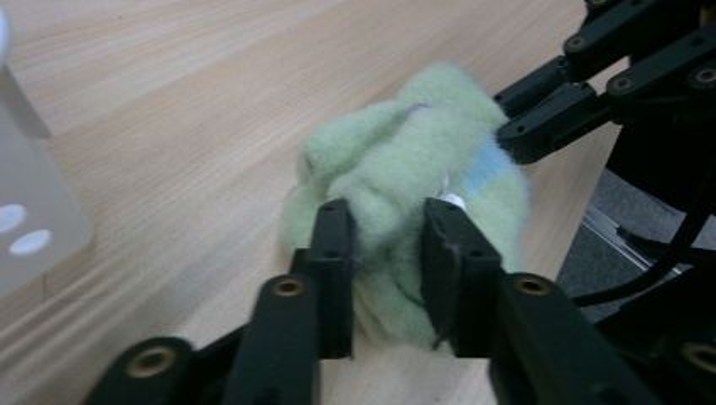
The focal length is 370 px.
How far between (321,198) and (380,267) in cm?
3.8

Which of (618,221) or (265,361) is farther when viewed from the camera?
(618,221)

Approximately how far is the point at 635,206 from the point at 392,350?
1.451 m

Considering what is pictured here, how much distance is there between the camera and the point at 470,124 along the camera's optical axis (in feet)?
0.414

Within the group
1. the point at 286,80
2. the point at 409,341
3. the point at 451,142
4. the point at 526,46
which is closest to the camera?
the point at 409,341

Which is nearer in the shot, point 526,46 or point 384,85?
point 384,85

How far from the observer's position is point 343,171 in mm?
118

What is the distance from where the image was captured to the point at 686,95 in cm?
12.0

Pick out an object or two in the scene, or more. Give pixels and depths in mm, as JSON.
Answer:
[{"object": "toy", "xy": [397, 194], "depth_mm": 97}]

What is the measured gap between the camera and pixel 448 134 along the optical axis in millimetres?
128

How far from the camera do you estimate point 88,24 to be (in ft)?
0.553

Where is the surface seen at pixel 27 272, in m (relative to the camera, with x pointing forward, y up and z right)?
(0.105, -0.021, -0.095)

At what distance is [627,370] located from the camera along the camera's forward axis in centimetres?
5.0

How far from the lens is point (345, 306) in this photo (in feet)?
0.247

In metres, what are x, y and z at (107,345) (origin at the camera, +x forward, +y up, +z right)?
(0.109, -0.043, -0.075)

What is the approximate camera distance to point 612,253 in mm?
1099

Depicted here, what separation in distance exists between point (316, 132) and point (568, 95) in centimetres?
9.8
